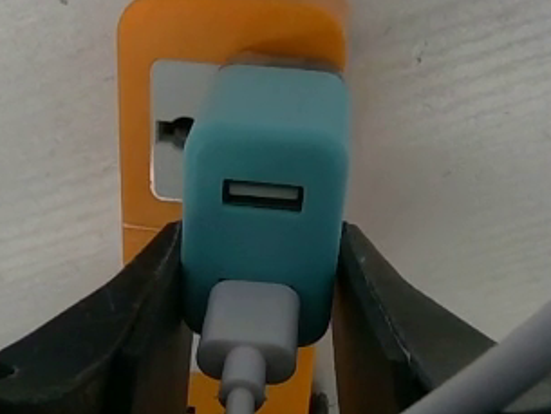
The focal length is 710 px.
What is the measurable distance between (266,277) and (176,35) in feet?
0.17

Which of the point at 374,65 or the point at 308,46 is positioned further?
the point at 374,65

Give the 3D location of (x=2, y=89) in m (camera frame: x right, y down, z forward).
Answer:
(-0.073, -0.031, 0.188)

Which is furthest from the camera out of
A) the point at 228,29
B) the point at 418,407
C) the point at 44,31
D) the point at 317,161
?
the point at 44,31

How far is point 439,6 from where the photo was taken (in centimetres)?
17.3

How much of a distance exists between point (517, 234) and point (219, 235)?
0.11 metres

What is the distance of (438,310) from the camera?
0.325 feet

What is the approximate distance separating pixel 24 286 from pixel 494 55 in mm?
150

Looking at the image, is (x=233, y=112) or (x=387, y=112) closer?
(x=233, y=112)

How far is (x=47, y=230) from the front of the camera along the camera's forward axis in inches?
8.13

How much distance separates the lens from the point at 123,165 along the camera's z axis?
6.28 inches

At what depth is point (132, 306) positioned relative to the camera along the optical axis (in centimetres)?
9.8

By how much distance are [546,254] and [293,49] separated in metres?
0.10

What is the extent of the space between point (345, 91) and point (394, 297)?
0.04 m

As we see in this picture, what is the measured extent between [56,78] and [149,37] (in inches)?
2.09

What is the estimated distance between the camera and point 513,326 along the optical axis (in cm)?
21.5

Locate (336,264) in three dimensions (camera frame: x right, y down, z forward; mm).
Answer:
(11, 10, 129)

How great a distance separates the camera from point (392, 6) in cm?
17.4

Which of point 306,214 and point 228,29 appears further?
point 228,29

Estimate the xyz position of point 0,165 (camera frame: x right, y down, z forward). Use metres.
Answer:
(-0.077, -0.012, 0.198)

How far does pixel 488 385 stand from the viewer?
7.0cm

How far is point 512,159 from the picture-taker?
7.51 inches

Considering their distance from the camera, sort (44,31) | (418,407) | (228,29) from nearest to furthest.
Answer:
(418,407) < (228,29) < (44,31)
